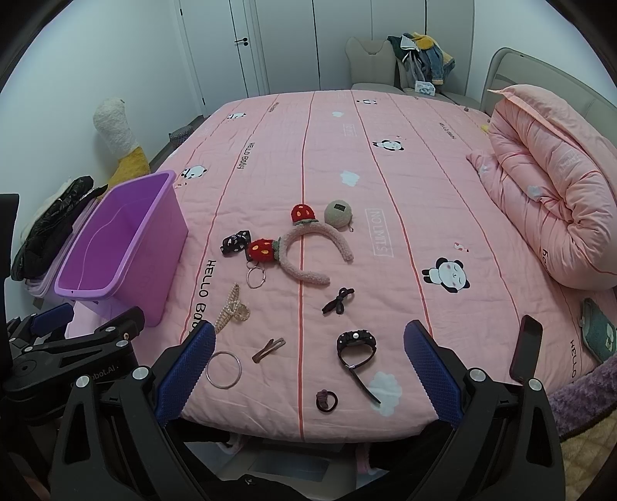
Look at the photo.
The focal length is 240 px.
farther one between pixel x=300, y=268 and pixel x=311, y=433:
pixel x=300, y=268
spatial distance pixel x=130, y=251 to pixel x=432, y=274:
0.598 m
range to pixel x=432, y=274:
0.474 m
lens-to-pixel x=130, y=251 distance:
0.324 m
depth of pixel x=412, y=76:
1.339 m
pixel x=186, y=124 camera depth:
2.390 m
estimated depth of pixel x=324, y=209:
0.568 m
